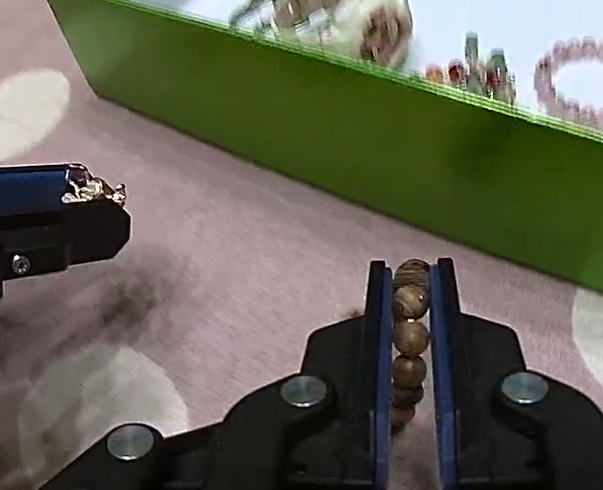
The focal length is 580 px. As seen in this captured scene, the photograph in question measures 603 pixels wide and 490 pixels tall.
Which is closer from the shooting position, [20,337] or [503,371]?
[503,371]

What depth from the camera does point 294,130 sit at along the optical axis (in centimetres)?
19.8

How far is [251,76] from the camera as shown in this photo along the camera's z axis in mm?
185

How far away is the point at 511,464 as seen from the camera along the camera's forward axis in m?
0.067

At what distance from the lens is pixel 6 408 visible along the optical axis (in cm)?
19.9

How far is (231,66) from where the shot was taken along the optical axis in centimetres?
18.7

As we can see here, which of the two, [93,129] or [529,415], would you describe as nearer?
[529,415]

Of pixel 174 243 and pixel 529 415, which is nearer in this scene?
pixel 529 415

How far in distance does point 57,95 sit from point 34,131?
27mm

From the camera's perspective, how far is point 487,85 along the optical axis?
0.222m

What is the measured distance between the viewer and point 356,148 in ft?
0.606

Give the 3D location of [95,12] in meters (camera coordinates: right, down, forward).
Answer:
(-0.089, -0.091, 0.214)

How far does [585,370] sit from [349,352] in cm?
11.3

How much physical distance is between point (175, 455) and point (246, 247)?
0.475 feet

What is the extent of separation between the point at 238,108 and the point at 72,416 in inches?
5.15

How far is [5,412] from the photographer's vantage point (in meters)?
0.198

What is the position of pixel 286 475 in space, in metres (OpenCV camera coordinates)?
(-0.003, 0.029, 0.068)
